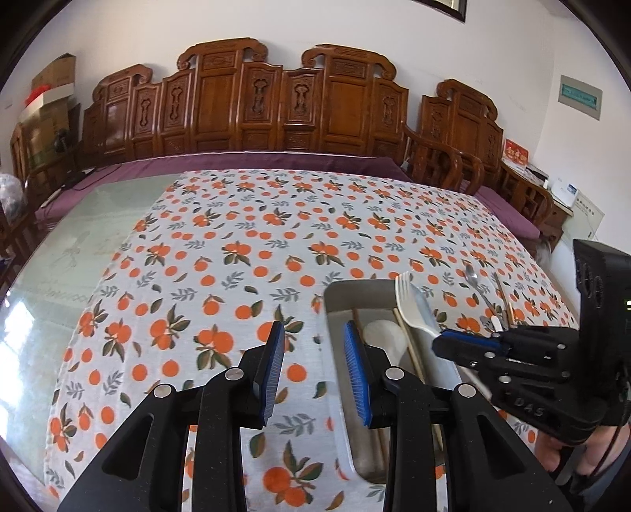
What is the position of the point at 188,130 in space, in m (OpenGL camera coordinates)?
(-0.698, 0.755, -1.048)

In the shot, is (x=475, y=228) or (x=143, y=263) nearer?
(x=143, y=263)

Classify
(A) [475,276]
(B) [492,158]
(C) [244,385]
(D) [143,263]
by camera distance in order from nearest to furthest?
(C) [244,385], (D) [143,263], (A) [475,276], (B) [492,158]

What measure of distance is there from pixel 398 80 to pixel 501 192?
3.283 ft

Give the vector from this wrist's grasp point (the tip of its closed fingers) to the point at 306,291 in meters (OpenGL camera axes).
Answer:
(-0.011, 0.003, -0.193)

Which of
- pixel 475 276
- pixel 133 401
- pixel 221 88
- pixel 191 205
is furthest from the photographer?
pixel 221 88

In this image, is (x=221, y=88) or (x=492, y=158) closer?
(x=221, y=88)

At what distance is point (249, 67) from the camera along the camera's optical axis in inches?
36.11

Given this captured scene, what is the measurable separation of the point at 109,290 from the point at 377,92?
1.418 m

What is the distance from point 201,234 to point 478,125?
5.592 feet

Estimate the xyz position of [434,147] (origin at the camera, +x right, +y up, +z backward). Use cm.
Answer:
(50.7, 51.3, -85.5)

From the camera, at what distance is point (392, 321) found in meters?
0.278

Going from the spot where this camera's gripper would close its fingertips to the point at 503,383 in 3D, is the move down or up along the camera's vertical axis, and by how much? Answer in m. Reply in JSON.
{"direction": "down", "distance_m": 0.031}

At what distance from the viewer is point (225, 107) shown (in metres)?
1.019

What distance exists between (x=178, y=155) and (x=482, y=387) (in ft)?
4.897

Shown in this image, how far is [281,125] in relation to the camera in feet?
3.618

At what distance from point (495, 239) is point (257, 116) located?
1196 millimetres

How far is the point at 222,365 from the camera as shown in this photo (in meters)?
0.230

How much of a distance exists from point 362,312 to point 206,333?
0.194 metres

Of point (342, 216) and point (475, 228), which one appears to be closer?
point (342, 216)

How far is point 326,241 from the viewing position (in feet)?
1.345

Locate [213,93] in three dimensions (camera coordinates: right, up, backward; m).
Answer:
(-0.548, 0.936, -0.966)

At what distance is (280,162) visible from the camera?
3.273 ft

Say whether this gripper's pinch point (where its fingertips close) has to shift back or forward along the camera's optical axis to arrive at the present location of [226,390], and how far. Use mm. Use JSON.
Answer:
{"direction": "back", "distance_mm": 61}

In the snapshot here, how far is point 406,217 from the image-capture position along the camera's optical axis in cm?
51.6

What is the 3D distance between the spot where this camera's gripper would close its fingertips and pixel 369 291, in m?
0.167

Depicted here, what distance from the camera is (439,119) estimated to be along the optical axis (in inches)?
44.38
